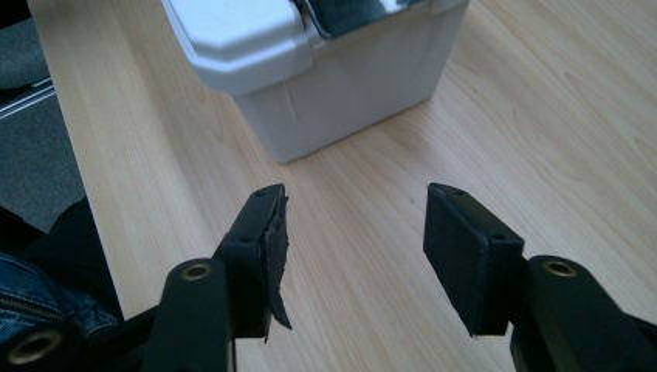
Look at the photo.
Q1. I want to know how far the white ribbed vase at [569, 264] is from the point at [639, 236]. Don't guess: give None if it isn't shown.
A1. None

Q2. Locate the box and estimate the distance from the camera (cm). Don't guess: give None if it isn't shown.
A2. [326, 70], 19.5 centimetres

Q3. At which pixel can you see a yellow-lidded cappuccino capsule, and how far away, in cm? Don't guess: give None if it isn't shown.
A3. None

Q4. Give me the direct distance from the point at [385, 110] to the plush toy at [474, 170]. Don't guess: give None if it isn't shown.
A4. None

